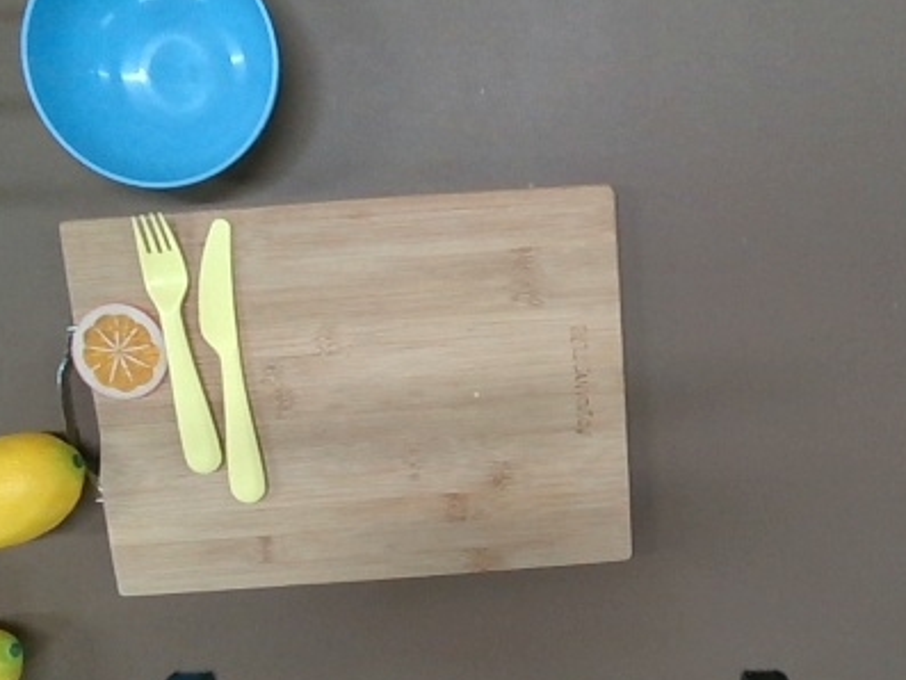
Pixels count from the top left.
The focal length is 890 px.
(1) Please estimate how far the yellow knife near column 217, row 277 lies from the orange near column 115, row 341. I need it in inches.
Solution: 2.9 inches
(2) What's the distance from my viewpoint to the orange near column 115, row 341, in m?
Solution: 0.527 meters
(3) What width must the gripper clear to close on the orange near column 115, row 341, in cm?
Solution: 5.5 centimeters
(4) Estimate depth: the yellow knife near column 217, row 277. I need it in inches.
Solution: 20.6 inches
